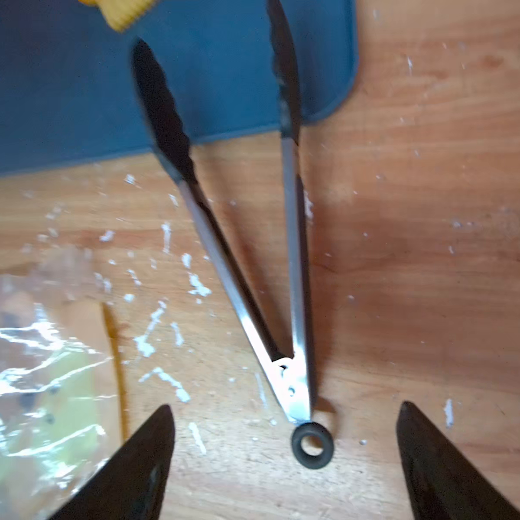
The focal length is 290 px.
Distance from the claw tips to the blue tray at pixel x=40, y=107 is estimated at 0.31 m.
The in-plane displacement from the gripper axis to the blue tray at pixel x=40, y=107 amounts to 0.22 m left and 0.08 m up.
